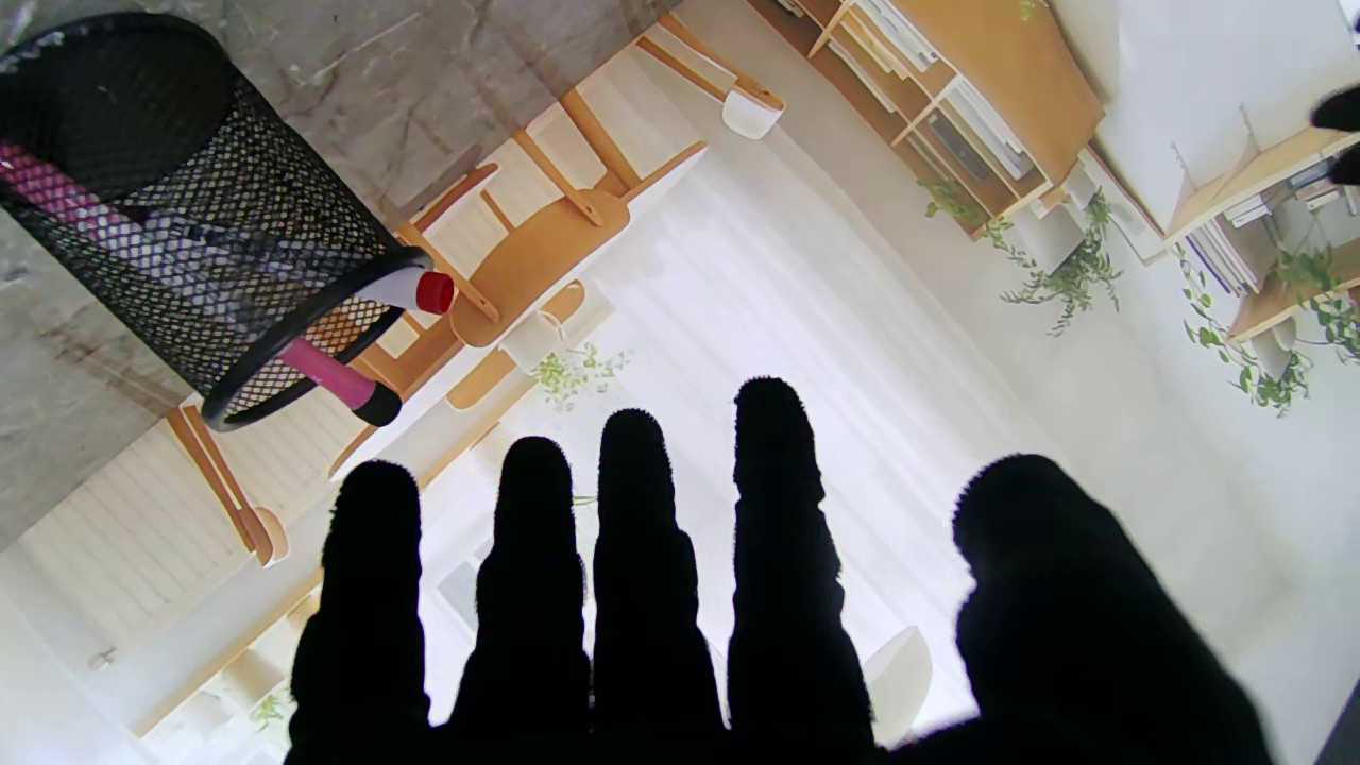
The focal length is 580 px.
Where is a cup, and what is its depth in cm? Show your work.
Location: (201, 214)
Edges: (115, 316), (300, 135)
Size in the image = √((300 − 115)² + (316 − 135)²) = 259 px
Physical size ≈ 7.9 cm
Distance from the camera = focal length × physical size / size in the image = 580 × 7.9 / 259 = 17.7 cm
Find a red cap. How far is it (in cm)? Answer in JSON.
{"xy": [437, 293], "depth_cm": 19.0}
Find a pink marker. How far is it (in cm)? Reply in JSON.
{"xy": [321, 371], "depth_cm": 22.1}
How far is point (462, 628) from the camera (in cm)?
46.8
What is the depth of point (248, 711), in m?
0.442
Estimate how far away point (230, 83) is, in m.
0.188
